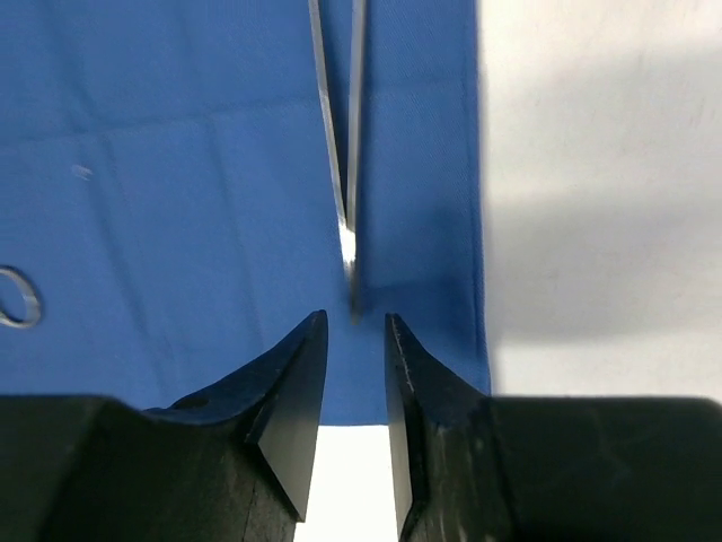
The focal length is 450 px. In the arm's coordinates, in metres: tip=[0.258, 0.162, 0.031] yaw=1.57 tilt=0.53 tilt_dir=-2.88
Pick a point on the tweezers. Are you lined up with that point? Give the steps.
Tweezers: pixel (344, 211)
Where the gripper would land: (364, 298)
Error right in the picture ≈ -0.007 m
Error up in the picture ≈ 0.034 m
Picture right, in the arm's axes = (cos(yaw), sin(yaw)) = (cos(1.57), sin(1.57)) = (0.001, 1.000)
Picture up, in the arm's axes = (-sin(yaw), cos(yaw)) = (-1.000, 0.001)
Move = error right × picture right + error up × picture up = -0.007 × (0.001, 1.000) + 0.034 × (-1.000, 0.001) = (-0.034, -0.007) m
New position = tip + move = (0.258, 0.162) + (-0.034, -0.007) = (0.224, 0.155) m
Length of the move = √((-0.034)² + (-0.007)²) = 0.035 m
Lined up (within 0.02 m)? 0.035 ≥ 0.02, so no
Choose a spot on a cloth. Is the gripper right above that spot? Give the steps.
Cloth: pixel (169, 213)
Where the gripper would land: (364, 298)
Error right in the picture ≈ -0.074 m
Error up in the picture ≈ 0.031 m
Picture right, in the arm's axes = (cos(yaw), sin(yaw)) = (cos(1.57), sin(1.57)) = (0.001, 1.000)
Picture up, in the arm's axes = (-sin(yaw), cos(yaw)) = (-1.000, 0.001)
Move = error right × picture right + error up × picture up = -0.074 × (0.001, 1.000) + 0.031 × (-1.000, 0.001) = (-0.031, -0.074) m
New position = tip + move = (0.258, 0.162) + (-0.031, -0.074) = (0.227, 0.088) m
Length of the move = √((-0.031)² + (-0.074)²) = 0.080 m
Lined up (within 0.02 m)? 0.080 ≥ 0.02, so no
